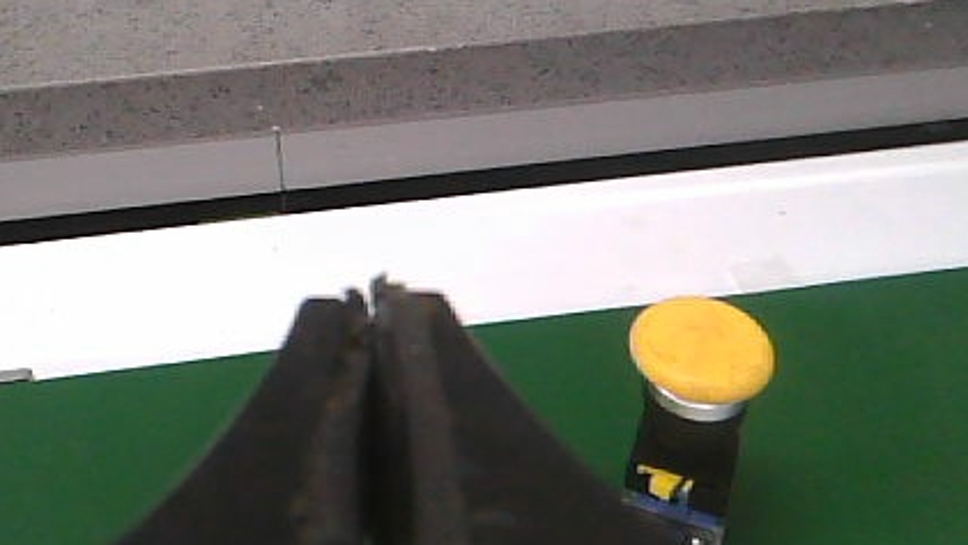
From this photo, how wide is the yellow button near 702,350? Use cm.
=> 3.8 centimetres.
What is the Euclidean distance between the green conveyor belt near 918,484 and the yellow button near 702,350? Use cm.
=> 10.9 centimetres.
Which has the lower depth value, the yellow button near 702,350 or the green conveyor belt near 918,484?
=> The yellow button.
